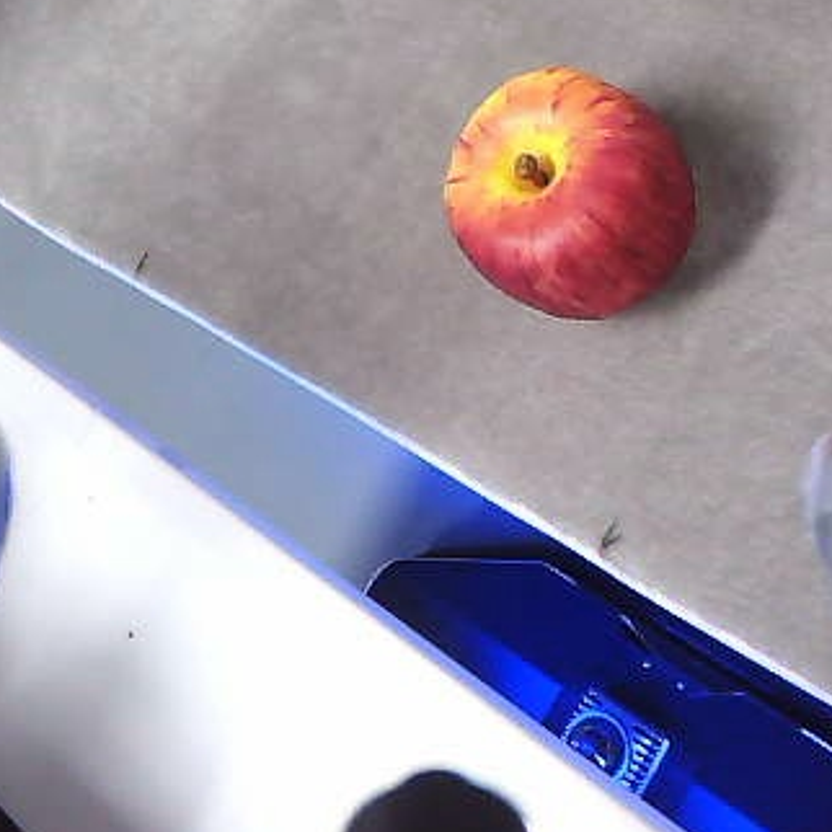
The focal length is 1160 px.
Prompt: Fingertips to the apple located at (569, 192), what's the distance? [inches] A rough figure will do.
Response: 8 in

